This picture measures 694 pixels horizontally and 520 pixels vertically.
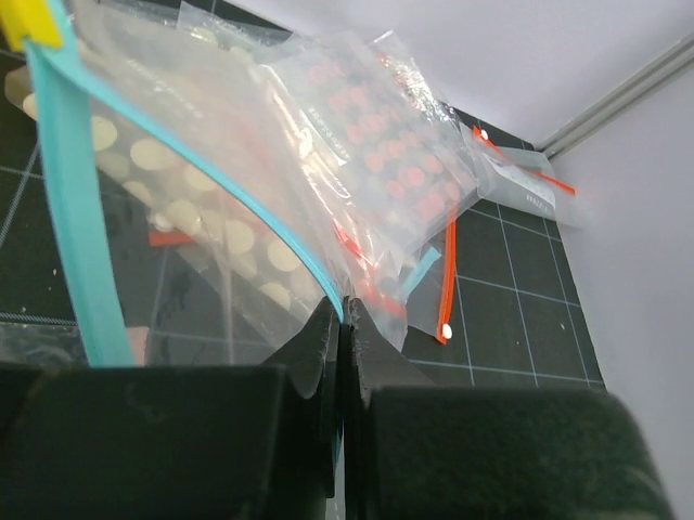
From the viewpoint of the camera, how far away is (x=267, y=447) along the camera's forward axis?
33mm

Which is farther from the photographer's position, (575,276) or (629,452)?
(575,276)

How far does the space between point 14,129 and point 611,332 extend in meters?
0.748

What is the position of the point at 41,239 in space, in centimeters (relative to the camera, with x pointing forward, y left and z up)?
(29.7, 21.7, 1.4)

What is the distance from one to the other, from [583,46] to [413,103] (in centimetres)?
27.5

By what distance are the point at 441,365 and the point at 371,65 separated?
0.389m

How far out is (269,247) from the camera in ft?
1.133

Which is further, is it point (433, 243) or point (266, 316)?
point (433, 243)

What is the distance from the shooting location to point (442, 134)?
1.866ft

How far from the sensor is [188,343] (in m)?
0.319

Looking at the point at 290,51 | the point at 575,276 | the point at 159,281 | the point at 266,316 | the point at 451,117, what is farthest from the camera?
the point at 575,276

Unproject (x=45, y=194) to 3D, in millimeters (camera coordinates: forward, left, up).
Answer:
(309, 223, 48)

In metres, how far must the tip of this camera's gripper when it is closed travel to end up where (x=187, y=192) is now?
0.248

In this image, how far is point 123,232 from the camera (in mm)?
330

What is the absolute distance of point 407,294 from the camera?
440 millimetres

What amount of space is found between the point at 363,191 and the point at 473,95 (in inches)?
13.28

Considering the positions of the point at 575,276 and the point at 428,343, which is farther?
the point at 575,276

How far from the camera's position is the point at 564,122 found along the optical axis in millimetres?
739

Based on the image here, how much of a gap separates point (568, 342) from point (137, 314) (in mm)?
518

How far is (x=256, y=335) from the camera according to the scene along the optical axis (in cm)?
34.7

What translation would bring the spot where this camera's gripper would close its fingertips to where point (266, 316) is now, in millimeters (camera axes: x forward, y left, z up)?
(202, 65, -30)

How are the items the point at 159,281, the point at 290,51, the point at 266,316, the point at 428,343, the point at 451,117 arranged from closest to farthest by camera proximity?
the point at 159,281 → the point at 266,316 → the point at 428,343 → the point at 290,51 → the point at 451,117

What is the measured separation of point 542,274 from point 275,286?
1.353 feet

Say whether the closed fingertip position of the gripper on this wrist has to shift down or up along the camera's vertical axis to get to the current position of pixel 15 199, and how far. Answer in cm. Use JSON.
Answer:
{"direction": "up", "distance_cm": 6.1}

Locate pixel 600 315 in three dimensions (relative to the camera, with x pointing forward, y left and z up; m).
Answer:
(0.619, -0.370, -0.083)

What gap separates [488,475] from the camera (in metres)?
0.030

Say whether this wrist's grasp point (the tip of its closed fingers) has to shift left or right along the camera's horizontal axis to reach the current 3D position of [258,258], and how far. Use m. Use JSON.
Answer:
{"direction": "left", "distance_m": 0.071}
